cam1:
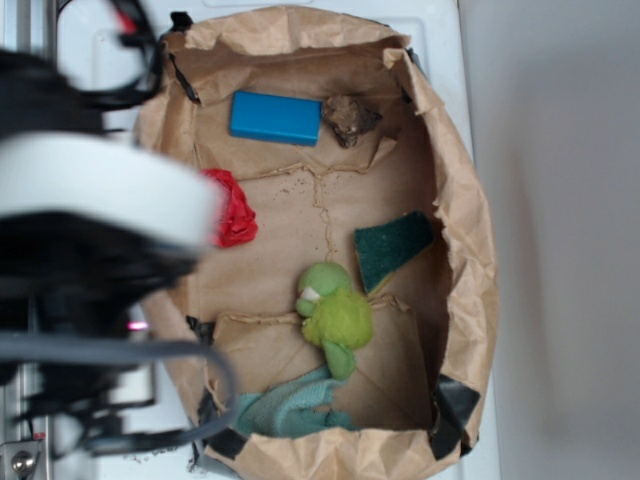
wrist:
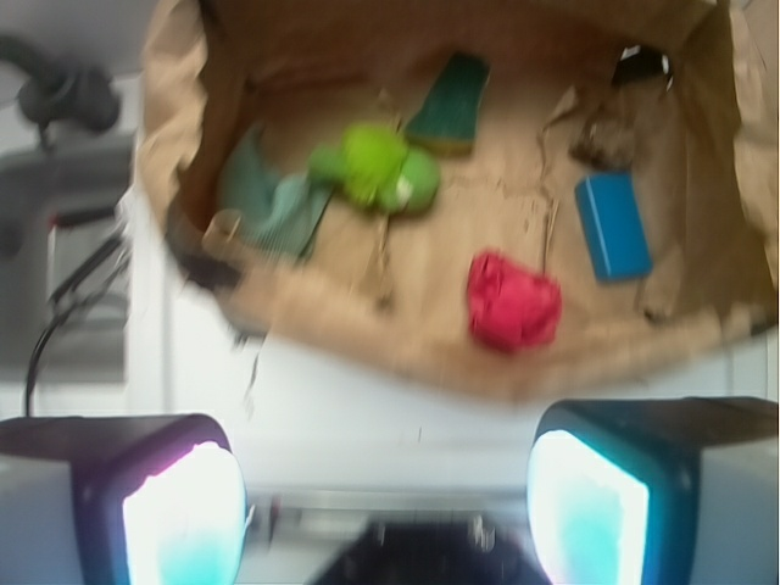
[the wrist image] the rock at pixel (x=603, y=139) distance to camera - 21.8 cm
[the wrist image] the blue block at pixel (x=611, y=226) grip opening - 3.4 cm
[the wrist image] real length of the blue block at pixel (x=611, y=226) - 6.4 cm
